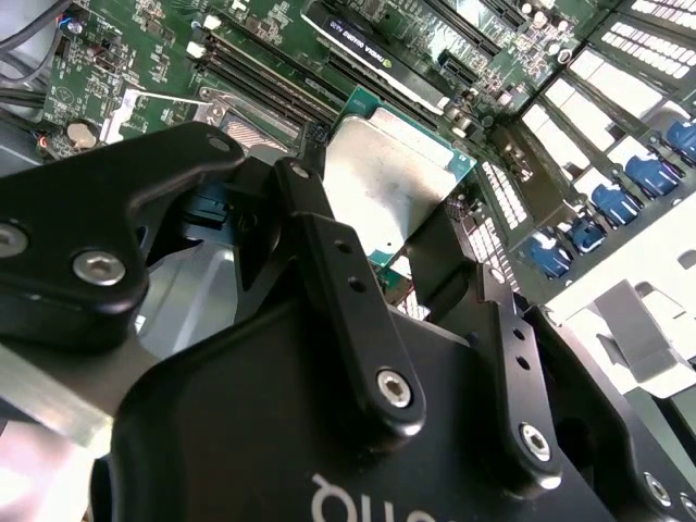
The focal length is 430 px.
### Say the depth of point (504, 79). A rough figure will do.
29cm.

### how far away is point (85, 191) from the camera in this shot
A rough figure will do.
The depth is 7cm.

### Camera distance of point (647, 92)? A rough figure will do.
21cm, roughly.

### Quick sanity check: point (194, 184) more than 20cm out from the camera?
No.

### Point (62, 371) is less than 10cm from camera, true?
Yes.

